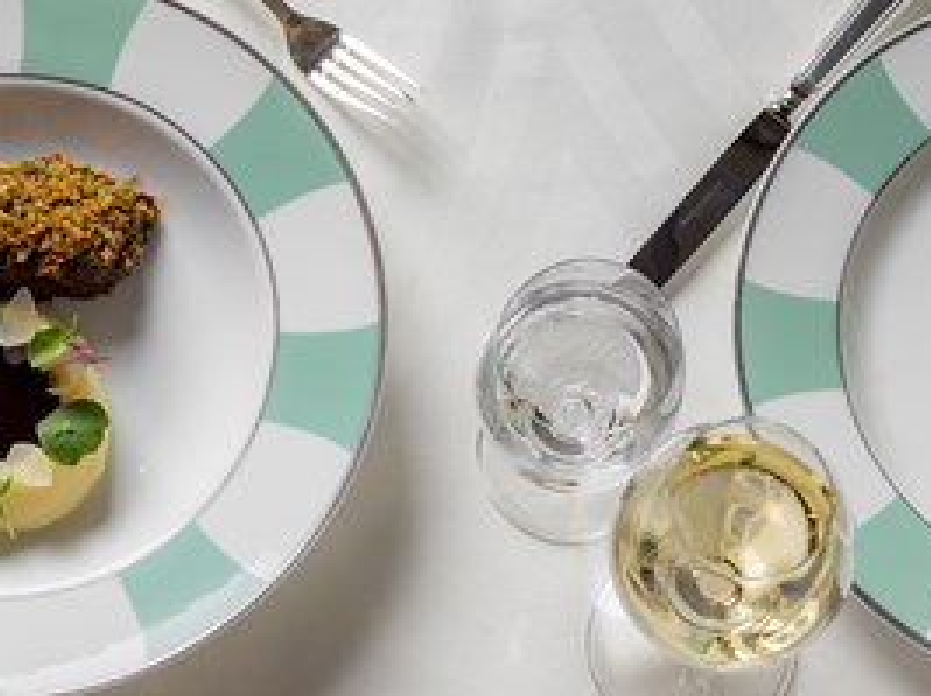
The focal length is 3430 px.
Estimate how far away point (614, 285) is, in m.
1.223
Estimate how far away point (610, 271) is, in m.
1.222
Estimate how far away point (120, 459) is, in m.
1.243
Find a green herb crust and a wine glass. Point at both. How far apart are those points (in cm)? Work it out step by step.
Green herb crust: pixel (22, 225), depth ≈ 122.5 cm
Wine glass: pixel (575, 396), depth ≈ 125.3 cm
Difference across the image ≈ 20.7 cm
Depth difference = 125.3 − 122.5 = 2.8 cm
Straight-line distance = √(difference across the image² + depth difference²) = √(20.7² + 2.8²) = 20.9 cm
